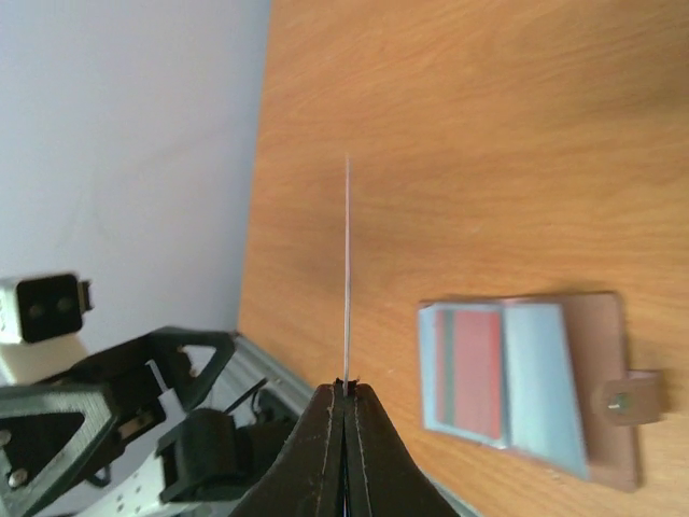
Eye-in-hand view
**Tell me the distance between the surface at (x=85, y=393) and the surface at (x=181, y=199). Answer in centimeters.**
53.4

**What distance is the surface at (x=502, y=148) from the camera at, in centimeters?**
30.0

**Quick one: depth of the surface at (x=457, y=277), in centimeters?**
32.8

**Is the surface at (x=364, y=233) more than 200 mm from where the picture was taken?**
Yes.

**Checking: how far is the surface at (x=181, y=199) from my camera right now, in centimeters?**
69.6

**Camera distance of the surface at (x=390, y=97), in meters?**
0.408

